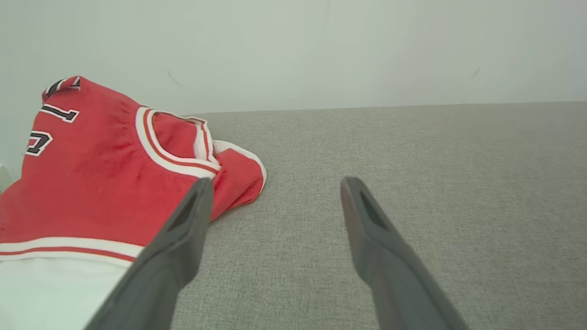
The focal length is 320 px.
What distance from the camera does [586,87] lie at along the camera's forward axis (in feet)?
1.96

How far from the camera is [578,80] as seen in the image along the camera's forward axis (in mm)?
591

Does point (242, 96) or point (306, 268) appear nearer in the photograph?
point (306, 268)

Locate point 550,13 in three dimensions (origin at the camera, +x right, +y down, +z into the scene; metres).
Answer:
(0.427, -0.252, 0.546)

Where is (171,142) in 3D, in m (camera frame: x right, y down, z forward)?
(-0.121, -0.022, 0.312)

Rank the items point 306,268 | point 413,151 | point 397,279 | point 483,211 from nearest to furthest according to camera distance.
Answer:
point 397,279 < point 306,268 < point 483,211 < point 413,151

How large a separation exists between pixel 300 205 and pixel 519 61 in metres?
0.55

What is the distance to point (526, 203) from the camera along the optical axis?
0.27 m

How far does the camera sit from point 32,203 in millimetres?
249

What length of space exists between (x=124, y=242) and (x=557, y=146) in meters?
0.42

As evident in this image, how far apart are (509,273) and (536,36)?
532 millimetres

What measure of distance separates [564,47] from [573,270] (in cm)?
53.1

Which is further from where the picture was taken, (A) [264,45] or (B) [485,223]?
(A) [264,45]

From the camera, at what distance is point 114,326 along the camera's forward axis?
5.7 cm

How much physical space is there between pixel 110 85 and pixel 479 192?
0.71m

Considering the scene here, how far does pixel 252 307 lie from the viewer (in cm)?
21.0

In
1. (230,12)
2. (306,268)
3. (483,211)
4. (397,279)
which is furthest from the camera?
(230,12)

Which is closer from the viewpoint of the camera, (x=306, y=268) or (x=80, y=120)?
(x=306, y=268)

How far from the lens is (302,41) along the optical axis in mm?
600

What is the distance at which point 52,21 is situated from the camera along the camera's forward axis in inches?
24.10

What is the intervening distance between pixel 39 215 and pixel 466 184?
0.37 metres

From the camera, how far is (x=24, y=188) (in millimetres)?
254

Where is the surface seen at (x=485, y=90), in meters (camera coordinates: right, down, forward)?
(0.358, -0.139, 0.616)
